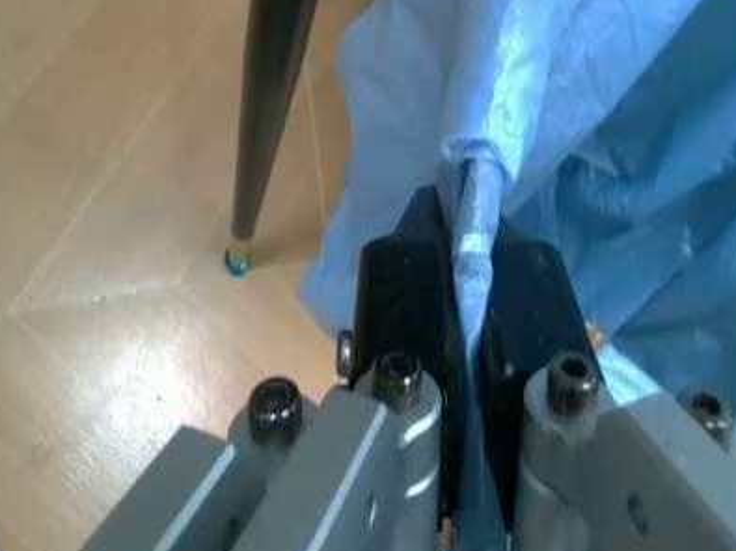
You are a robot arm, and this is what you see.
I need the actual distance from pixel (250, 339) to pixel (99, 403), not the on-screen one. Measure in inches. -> 7.2
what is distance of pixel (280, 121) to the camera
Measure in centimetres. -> 51.6
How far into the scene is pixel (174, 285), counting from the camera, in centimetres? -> 78.6
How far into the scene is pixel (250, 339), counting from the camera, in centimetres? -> 79.4
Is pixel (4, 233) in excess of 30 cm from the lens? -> Yep.
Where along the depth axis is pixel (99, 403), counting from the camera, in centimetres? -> 74.8
